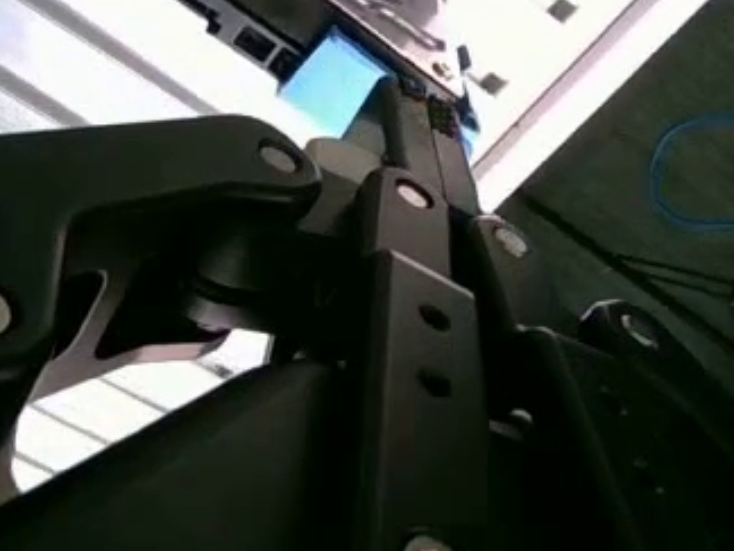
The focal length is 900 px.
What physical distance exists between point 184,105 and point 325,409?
0.978ft

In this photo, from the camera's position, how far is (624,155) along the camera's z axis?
1320 mm

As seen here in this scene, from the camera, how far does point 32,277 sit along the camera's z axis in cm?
7.8

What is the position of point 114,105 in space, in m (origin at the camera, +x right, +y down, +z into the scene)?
(-0.105, -0.071, 0.365)

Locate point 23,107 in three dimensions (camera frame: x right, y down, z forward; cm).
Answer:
(-14.4, -7.0, 36.5)

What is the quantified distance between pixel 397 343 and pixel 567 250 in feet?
4.497

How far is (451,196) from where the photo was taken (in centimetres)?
13.6

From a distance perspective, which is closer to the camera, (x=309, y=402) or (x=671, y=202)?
(x=309, y=402)

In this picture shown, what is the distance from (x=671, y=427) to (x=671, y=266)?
55.21 inches

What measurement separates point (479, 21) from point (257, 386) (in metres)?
0.283

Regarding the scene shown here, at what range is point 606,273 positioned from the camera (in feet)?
4.752

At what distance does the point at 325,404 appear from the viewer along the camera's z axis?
0.289 feet

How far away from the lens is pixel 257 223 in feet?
0.358

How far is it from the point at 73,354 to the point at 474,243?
56 millimetres

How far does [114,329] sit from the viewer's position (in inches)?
4.21

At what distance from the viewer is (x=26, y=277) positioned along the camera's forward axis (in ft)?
0.255

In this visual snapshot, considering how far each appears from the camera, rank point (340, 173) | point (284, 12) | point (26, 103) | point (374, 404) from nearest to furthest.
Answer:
point (374, 404) < point (340, 173) < point (284, 12) < point (26, 103)

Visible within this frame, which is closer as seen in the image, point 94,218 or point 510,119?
point 94,218

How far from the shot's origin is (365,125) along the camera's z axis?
15.6cm

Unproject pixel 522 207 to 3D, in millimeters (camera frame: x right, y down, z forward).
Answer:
(236, -105, 1374)

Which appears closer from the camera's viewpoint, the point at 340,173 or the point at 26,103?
the point at 340,173

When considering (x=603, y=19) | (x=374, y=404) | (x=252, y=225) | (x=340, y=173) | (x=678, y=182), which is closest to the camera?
(x=374, y=404)

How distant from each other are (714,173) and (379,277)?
1.351 m
